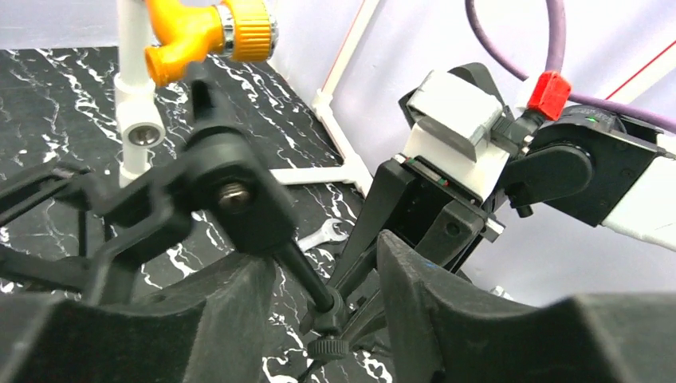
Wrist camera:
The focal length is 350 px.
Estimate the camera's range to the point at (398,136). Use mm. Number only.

656

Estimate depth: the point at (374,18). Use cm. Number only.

60.7

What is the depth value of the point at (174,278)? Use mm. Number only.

400

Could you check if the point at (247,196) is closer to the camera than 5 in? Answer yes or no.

yes

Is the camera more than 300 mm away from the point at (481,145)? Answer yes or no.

no

